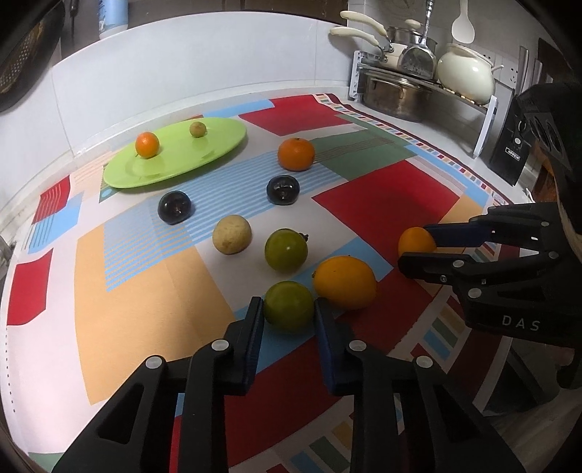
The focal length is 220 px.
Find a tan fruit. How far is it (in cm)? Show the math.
Pixel: (232, 234)
Edges: (223, 217), (239, 252)
Apparent size = sqrt((239 - 223)^2 + (252 - 217)^2) = 38 px
Physical size: about 2.7 cm
Depth = focal length * physical size / apparent size = 220 * 2.7 / 38 = 15.6 cm
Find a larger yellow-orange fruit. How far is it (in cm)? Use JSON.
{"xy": [345, 282], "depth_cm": 11.0}
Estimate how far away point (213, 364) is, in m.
0.06
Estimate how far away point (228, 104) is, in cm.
38.4
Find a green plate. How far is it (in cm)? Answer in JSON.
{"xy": [218, 146], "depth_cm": 26.6}
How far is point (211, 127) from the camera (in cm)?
31.4
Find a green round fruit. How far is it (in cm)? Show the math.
Pixel: (288, 309)
Edges: (287, 280), (289, 332)
Apparent size = sqrt((289 - 287)^2 + (332 - 280)^2) = 52 px
Physical size: about 2.7 cm
Depth = focal length * physical size / apparent size = 220 * 2.7 / 52 = 11.4 cm
